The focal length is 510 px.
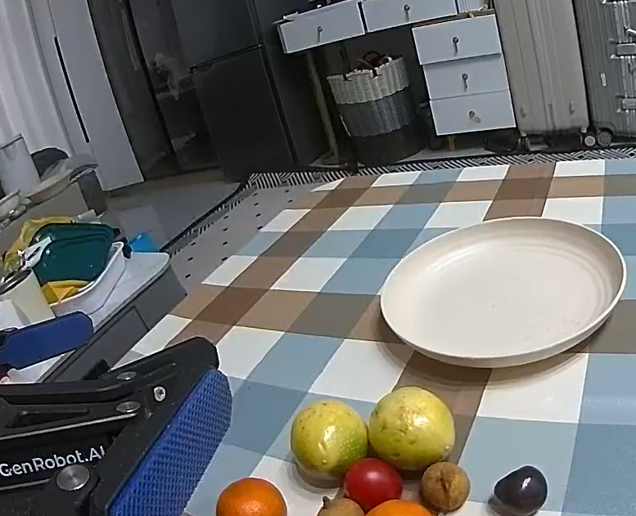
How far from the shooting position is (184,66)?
2.424 m

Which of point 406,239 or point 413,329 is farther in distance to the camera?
point 406,239

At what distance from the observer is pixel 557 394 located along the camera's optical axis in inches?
10.30

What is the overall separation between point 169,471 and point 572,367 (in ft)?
0.864

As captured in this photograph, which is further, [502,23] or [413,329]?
[502,23]

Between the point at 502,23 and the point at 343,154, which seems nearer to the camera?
the point at 502,23

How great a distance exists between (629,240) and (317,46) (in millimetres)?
1902

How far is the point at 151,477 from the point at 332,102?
7.805 ft

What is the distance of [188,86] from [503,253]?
243.3 centimetres

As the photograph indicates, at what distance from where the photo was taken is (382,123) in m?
2.098

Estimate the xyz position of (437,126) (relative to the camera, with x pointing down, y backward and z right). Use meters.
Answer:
(-0.561, -2.044, 0.497)

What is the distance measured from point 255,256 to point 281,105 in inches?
69.92

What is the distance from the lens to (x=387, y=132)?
6.942ft

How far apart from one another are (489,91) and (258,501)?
1926mm

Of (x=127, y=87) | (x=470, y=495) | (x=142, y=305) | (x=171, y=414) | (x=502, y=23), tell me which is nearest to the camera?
(x=171, y=414)

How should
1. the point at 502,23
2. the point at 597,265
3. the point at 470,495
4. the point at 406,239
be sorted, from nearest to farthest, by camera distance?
1. the point at 470,495
2. the point at 597,265
3. the point at 406,239
4. the point at 502,23

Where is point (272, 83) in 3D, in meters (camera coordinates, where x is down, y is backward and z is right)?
(-0.767, -2.160, -0.228)

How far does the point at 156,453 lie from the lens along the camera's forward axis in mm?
81

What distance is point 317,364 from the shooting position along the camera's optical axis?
1.192 feet

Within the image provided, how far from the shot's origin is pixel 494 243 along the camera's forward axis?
0.410m

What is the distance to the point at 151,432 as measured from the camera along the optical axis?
85mm

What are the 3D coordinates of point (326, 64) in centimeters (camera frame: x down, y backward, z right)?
(-88.3, -219.8, 1.1)

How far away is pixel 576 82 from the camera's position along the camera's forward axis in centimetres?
164.3
